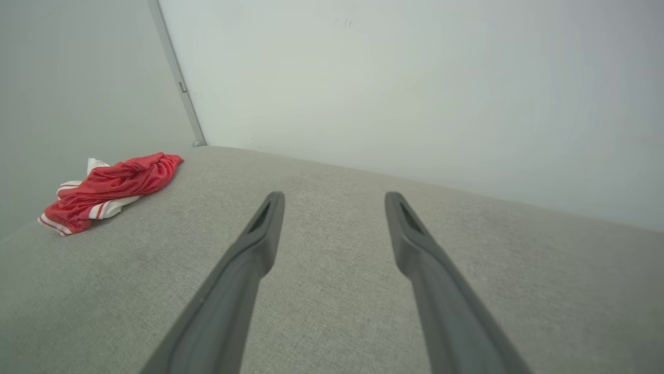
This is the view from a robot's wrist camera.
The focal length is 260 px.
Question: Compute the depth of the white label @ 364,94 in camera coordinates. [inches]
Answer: I don't see a white label.

Question: Checking: how far is the garment @ 109,187 from my camera right now in inches?
Answer: 15 in

Question: From this vantage point, how far off is the spot at pixel 254,262 in inches?
Answer: 3 in

Question: Find the distance between the spot at pixel 282,304 and the spot at pixel 509,268. [inches]
Answer: 9 in

